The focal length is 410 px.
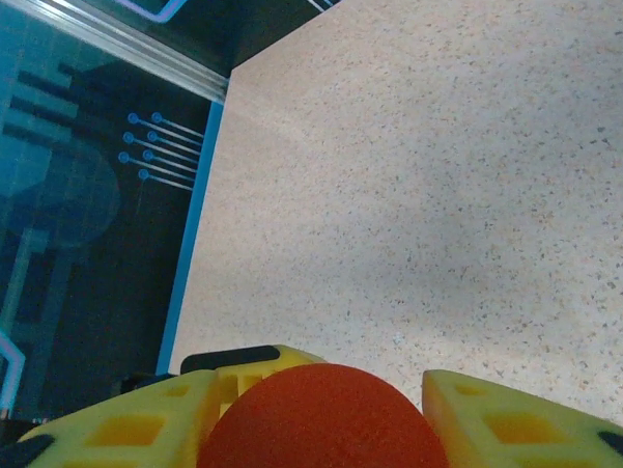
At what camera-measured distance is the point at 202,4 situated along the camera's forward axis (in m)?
0.609

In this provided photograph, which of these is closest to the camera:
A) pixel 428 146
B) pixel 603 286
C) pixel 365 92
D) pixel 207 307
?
pixel 603 286

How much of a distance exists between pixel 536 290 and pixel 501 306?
27 millimetres

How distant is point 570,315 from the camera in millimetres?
259

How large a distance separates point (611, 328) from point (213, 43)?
69.6cm

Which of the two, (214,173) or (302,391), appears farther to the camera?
(214,173)

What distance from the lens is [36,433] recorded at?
0.064m

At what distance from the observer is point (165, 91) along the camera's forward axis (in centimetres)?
77.0

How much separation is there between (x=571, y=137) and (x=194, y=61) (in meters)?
0.680

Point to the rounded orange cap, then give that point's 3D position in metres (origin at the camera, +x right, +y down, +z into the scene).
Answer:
(324, 429), at (0.002, 0.035, 0.073)

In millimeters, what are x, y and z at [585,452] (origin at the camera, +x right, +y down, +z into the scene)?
(39, 32, 57)

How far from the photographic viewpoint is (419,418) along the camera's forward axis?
0.074m

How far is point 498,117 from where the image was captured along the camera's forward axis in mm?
332

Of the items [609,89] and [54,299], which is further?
[54,299]

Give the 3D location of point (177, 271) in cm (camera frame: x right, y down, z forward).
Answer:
(-25.1, 7.0, 76.4)

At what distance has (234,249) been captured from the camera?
604mm

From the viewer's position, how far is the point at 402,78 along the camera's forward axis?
0.425 metres

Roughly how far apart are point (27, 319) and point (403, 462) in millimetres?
719
